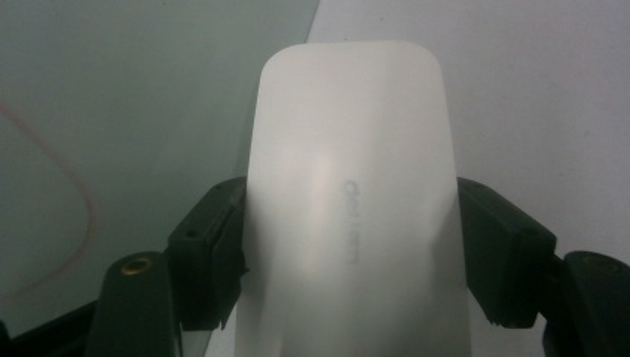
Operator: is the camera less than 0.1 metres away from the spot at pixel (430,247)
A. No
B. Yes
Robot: B. Yes
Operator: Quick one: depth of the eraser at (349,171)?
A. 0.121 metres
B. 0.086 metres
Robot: B. 0.086 metres
